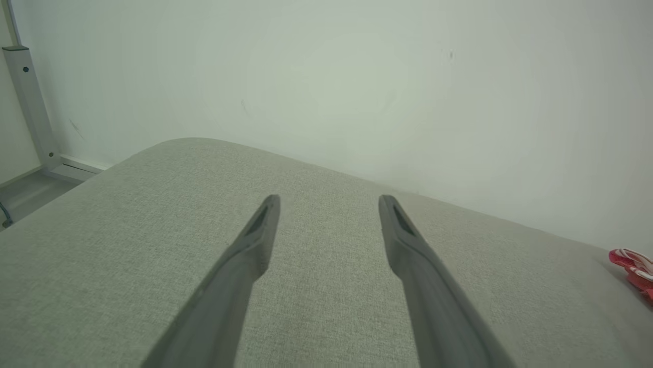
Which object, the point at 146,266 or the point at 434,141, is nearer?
the point at 146,266

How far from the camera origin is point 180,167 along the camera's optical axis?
1.119 feet

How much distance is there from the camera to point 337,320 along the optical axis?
0.200 m

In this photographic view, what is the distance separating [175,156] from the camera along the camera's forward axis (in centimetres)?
36.9

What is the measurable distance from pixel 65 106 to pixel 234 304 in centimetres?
89.0

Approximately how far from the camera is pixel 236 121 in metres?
0.588

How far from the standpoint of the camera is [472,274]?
280mm

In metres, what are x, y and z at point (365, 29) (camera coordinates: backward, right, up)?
(-0.469, 0.074, 0.281)

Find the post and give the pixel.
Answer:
(31, 102)

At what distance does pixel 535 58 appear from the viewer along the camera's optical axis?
0.457 meters

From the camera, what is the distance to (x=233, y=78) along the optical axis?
541 millimetres

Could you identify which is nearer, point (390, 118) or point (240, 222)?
point (240, 222)

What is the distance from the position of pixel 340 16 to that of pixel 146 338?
533 millimetres

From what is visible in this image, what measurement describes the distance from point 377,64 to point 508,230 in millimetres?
389

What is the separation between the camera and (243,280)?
0.235 ft

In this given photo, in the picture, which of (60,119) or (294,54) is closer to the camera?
(294,54)

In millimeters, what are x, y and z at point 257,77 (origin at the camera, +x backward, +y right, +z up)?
(-534, -149, 215)

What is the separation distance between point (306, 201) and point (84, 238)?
227 mm
